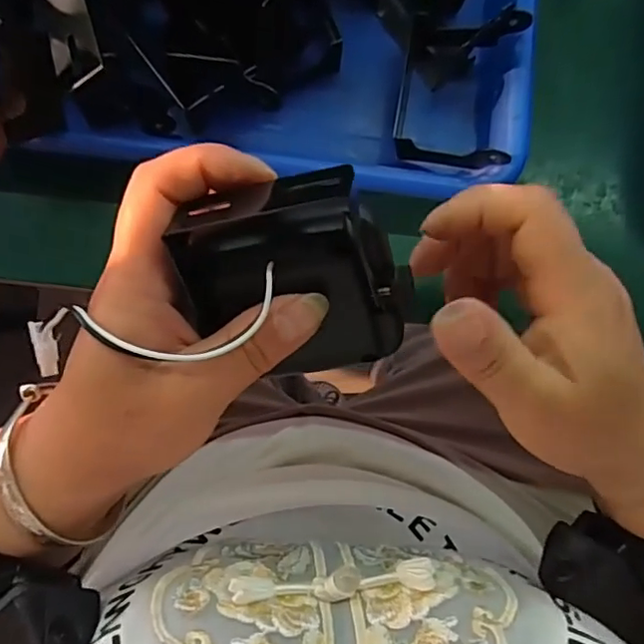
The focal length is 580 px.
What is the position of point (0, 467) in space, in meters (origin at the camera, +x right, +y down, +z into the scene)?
(-0.115, 0.052, 0.206)

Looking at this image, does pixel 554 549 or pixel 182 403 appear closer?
pixel 182 403

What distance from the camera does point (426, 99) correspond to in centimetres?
29.7

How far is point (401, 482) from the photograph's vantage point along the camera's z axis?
0.372 m

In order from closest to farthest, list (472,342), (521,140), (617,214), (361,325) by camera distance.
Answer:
1. (472,342)
2. (361,325)
3. (521,140)
4. (617,214)

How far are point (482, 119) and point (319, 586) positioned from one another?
22.8 cm

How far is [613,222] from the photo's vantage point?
297 millimetres

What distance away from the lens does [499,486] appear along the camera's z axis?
0.432 metres

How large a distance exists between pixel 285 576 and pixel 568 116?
0.885 feet

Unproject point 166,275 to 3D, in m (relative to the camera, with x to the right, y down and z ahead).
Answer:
(-0.050, -0.015, 0.189)

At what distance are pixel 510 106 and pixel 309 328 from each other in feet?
0.520

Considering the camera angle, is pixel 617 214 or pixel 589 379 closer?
pixel 589 379

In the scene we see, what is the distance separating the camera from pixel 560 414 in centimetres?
19.0

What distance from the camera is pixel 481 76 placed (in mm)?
295

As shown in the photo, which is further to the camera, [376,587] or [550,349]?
[376,587]

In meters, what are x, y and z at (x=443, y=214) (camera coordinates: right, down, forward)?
(0.042, -0.037, 0.201)

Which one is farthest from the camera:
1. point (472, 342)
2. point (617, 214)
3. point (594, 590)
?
point (617, 214)

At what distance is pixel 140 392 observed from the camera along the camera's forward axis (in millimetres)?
184

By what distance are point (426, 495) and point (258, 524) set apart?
0.131 metres

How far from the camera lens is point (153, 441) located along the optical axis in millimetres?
193

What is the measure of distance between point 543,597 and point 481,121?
0.219 metres

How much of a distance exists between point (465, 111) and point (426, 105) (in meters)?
0.020

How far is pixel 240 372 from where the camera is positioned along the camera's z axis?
0.636ft
